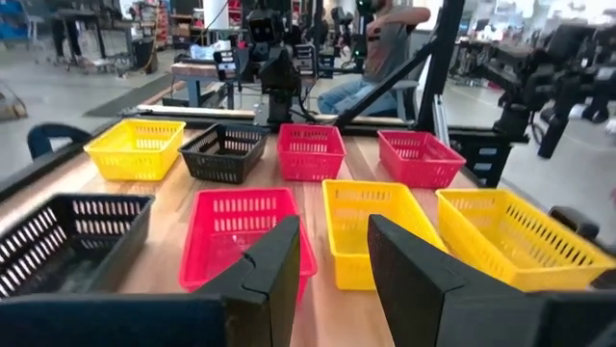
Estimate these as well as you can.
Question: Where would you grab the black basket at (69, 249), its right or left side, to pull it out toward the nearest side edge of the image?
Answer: left

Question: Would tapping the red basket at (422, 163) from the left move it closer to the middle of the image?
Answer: no

